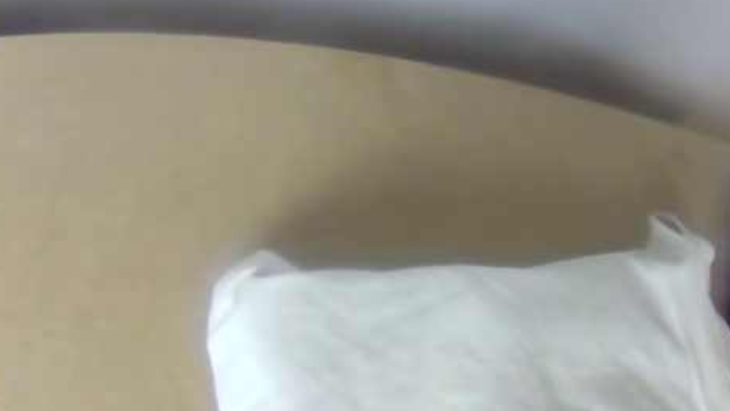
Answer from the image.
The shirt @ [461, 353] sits 20 centimeters from the camera.
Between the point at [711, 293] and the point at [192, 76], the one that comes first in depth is the point at [192, 76].
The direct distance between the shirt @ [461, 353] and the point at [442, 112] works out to 18 centimeters.
